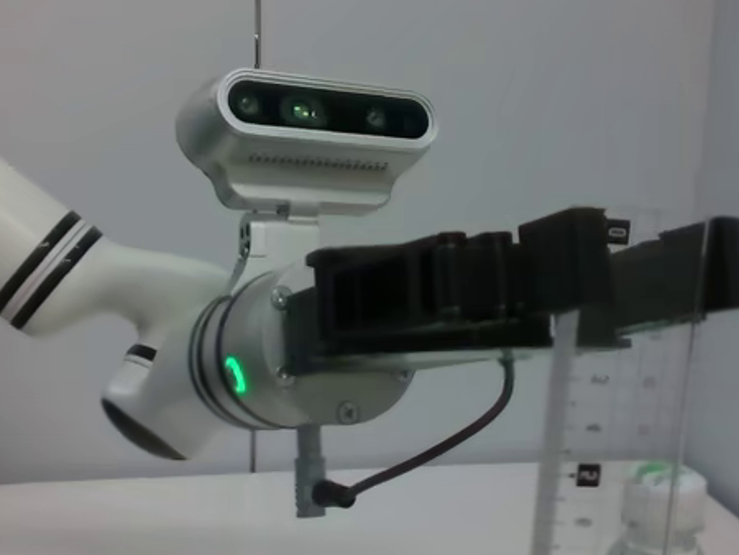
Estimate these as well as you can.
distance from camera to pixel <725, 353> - 0.837 m
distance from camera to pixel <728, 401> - 0.835 m
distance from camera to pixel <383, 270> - 0.176 m
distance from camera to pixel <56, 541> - 0.715 m
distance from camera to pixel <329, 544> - 0.723 m
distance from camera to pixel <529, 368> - 0.887 m
